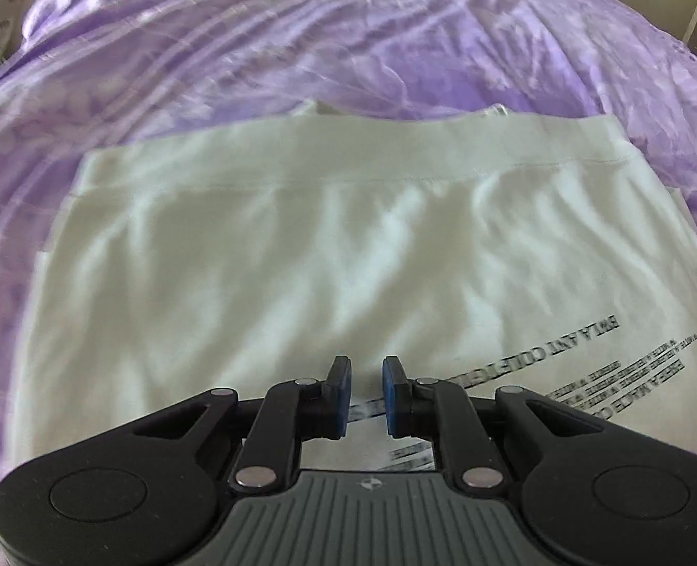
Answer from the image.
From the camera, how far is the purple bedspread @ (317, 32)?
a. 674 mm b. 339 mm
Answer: b
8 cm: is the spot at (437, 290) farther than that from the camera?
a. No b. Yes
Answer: b
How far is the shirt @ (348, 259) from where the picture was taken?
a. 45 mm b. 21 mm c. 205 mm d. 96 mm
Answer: c
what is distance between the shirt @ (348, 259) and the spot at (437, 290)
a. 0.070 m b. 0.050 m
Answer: b
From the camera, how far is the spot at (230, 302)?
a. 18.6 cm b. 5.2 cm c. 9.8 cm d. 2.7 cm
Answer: a
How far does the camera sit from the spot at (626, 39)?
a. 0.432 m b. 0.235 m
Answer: a
